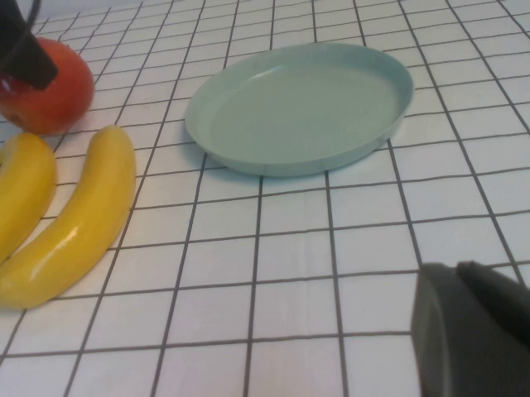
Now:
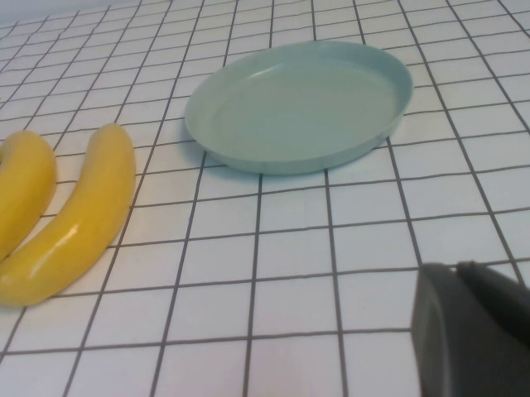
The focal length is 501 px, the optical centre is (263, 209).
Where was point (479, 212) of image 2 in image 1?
[481, 214]
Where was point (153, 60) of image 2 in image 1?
[154, 62]
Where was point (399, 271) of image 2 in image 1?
[400, 274]
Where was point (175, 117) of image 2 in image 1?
[176, 118]
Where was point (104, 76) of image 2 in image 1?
[105, 78]
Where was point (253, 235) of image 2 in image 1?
[254, 237]
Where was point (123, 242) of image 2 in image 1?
[123, 245]
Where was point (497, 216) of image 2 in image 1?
[498, 218]
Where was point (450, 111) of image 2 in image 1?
[450, 112]
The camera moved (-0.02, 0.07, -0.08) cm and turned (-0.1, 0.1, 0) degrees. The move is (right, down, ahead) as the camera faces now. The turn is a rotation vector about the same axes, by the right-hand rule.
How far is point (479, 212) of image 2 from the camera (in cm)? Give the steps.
Same point in image 1: (481, 214)
Lens distortion: small
Without the rotation = (481, 214) rotated by (0.1, -0.1, 0) degrees = (480, 213)
Parallax in x = 480 - 479 = 1 px, too small to triangulate
Depth: about 34.2 cm
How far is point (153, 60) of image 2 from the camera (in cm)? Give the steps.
Same point in image 1: (154, 62)
Lens distortion: small
Without the rotation = (154, 62) rotated by (0.1, -0.1, 0) degrees = (153, 61)
Parallax in y = 61 - 60 = 1 px, too small to triangulate
Depth: about 65.3 cm
